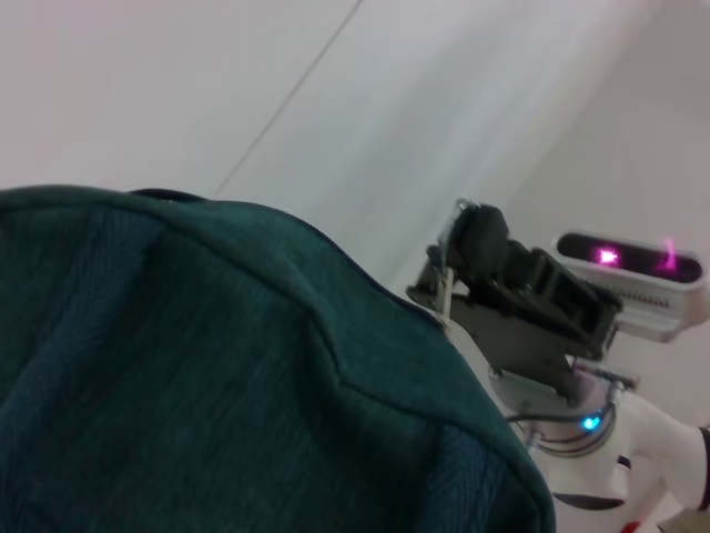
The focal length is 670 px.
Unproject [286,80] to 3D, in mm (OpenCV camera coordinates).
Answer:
(-56, -174, 625)

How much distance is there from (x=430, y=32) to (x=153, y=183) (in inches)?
15.14

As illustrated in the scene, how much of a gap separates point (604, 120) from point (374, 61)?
1008mm

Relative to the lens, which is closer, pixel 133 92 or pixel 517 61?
pixel 133 92

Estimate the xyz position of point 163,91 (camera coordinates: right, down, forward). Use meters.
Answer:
(-0.140, -0.135, 0.517)

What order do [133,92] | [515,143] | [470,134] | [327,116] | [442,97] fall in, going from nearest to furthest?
[133,92] → [327,116] → [442,97] → [470,134] → [515,143]

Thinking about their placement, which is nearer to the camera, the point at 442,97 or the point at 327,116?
the point at 327,116

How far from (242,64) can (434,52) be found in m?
0.330

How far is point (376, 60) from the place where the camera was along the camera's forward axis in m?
0.726

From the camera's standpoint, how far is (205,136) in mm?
587

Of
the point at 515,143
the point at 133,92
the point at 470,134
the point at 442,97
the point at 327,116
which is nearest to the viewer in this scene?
the point at 133,92

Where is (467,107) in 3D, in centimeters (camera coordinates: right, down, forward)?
(17.9, -24.2, 101.1)

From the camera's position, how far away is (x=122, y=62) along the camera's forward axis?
0.469 meters

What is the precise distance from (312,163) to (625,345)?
103.6 cm

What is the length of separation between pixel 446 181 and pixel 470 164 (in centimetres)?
7.5

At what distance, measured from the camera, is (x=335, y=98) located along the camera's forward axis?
27.95 inches

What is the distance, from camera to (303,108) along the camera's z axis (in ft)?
2.218

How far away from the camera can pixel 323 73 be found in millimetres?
665

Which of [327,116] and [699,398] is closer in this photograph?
[327,116]

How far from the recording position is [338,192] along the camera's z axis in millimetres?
856

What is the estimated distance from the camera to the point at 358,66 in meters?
0.705

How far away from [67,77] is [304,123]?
0.289 metres

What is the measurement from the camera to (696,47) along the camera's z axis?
5.073 feet
